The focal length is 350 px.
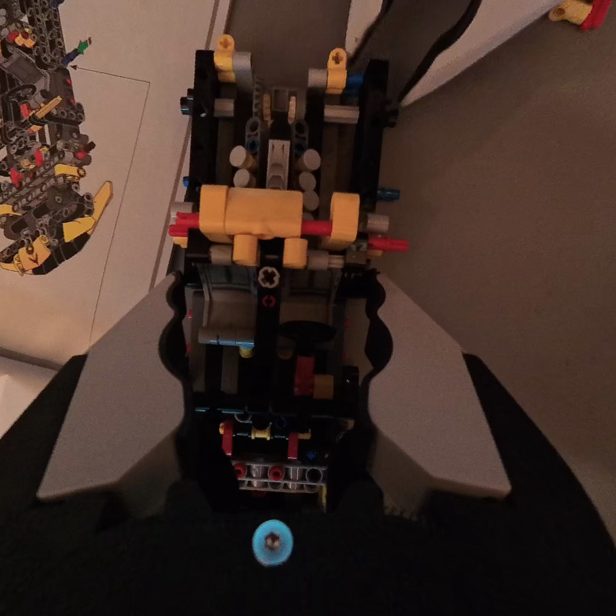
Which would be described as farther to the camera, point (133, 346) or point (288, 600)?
point (133, 346)

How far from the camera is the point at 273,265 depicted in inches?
4.60

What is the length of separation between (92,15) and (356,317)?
0.658 ft

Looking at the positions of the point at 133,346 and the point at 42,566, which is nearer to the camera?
the point at 42,566

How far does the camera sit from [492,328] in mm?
176

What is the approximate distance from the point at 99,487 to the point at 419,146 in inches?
7.20

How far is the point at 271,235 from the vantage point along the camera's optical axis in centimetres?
10.9

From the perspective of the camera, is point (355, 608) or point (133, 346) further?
point (133, 346)

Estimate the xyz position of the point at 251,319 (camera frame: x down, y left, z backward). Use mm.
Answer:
(4, 24, -142)

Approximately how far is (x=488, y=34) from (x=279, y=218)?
4.17 inches

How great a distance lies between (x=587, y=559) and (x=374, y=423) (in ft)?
0.117

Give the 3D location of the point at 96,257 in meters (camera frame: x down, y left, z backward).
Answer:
(-0.025, 0.106, -0.163)

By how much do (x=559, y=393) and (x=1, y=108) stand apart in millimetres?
311

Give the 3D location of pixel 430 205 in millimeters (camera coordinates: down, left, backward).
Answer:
(-51, -59, -174)

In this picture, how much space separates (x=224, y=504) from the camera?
152 mm

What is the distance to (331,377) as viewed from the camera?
0.460ft

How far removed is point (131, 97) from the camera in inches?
6.45

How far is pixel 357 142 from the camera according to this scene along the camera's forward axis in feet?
0.508

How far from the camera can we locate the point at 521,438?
0.073 meters

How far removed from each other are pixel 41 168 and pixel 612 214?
0.281 meters

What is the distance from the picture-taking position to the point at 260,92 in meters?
0.145
